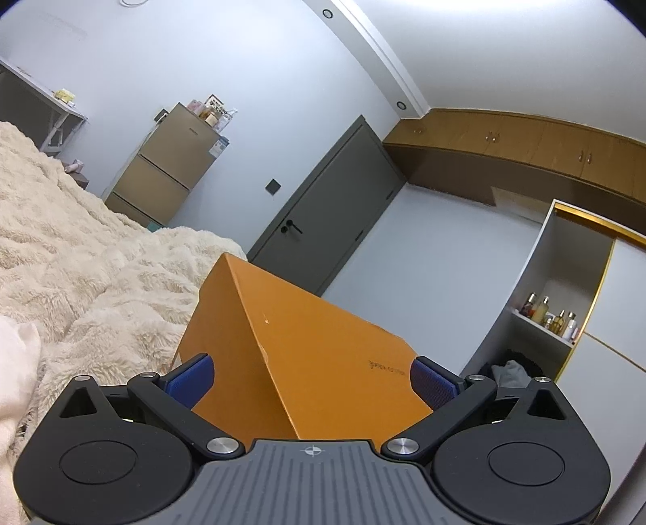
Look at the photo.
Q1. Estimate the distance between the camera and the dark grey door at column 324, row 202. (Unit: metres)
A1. The camera is 2.40m from the dark grey door at column 324, row 202.

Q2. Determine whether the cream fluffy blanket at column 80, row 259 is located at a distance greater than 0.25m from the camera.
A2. yes

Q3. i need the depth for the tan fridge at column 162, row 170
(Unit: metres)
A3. 1.41m, roughly.

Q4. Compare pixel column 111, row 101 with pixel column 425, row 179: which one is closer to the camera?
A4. Pixel column 111, row 101, by the look of it.

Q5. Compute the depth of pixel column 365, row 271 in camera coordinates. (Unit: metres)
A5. The camera is 2.54m from pixel column 365, row 271.

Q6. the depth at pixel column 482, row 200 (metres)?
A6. I'd say 2.08m.

